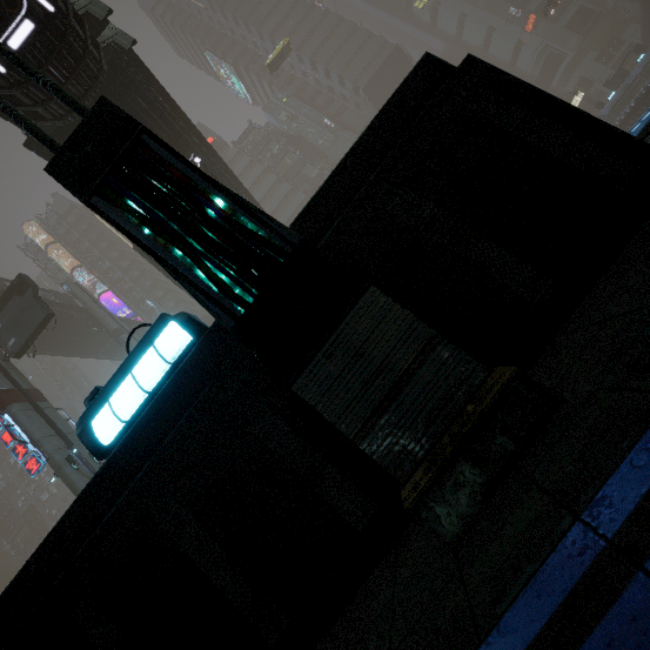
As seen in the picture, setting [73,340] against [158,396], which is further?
[73,340]

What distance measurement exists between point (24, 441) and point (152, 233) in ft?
68.9

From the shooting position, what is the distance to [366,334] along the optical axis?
1804mm

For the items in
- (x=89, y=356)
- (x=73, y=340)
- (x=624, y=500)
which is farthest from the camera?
(x=89, y=356)

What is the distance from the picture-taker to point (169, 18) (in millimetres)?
76557

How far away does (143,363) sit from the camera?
303 cm

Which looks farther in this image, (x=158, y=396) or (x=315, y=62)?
(x=315, y=62)

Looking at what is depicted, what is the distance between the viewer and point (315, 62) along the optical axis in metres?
61.5

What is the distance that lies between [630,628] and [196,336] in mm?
2862

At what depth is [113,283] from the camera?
66873 mm

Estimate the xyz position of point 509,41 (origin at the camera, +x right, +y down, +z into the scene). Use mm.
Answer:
(33309, -50994, 66856)

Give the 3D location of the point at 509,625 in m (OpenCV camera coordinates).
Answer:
(0.46, 0.75, 0.92)

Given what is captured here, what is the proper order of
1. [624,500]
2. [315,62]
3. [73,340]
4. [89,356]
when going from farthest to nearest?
1. [315,62]
2. [89,356]
3. [73,340]
4. [624,500]

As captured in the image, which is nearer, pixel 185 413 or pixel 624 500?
pixel 624 500

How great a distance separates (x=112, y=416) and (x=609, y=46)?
9200 cm

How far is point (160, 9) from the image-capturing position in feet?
254

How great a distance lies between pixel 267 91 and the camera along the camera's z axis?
72.6 meters

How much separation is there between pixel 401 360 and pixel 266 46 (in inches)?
3257

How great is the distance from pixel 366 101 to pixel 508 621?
7023 centimetres

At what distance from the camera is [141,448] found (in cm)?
295

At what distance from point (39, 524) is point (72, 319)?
4870cm

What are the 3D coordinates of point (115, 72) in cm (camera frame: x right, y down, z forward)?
(-845, -1023, 1552)

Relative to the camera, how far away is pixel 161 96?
18.4 metres
